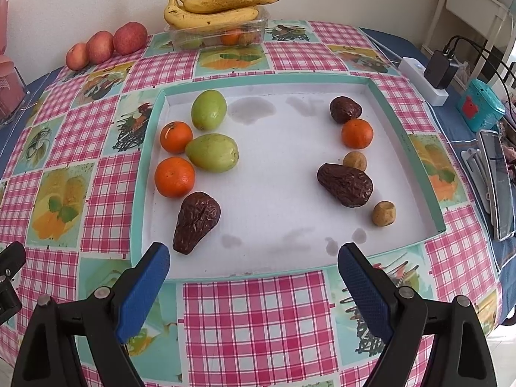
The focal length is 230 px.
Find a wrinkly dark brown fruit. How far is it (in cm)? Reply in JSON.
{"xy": [195, 221], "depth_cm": 17.8}
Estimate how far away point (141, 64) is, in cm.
34.8
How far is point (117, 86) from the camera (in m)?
0.317
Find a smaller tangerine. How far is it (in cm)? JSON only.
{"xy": [357, 134], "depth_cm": 22.2}
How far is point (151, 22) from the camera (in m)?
0.405
